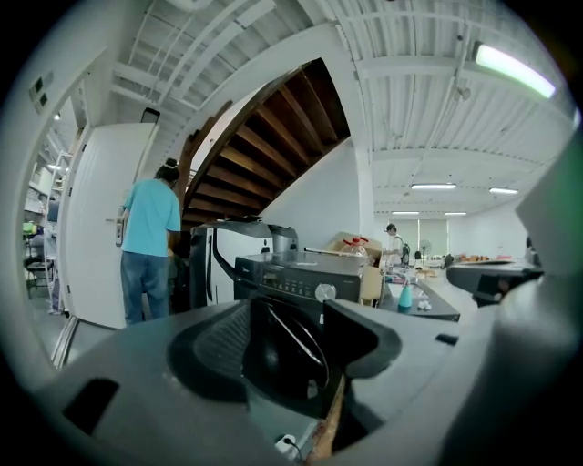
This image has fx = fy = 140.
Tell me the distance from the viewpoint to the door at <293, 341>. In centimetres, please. 40.7 centimetres
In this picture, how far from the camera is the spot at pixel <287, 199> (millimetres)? 2200 millimetres
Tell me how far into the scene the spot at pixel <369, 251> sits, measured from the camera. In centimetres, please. 141.0 centimetres
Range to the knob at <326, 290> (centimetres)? 40.1 centimetres
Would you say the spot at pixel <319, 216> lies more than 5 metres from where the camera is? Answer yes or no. no
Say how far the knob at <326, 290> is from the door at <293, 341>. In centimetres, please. 22.4 centimetres
